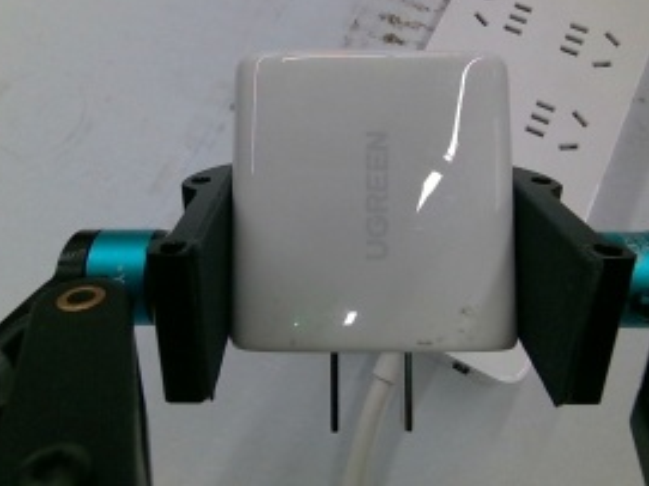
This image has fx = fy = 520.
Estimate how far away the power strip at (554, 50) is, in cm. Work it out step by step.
Real size ≈ 8.5 cm
Endpoints: (446, 10), (639, 83)
Apparent size = sqrt((639 - 446)^2 + (83 - 10)^2) = 206 px
Depth = focal length * real size / apparent size = 520 * 8.5 / 206 = 21.5 cm
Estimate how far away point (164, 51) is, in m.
0.270
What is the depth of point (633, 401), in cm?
20.1
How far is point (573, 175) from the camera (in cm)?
20.2
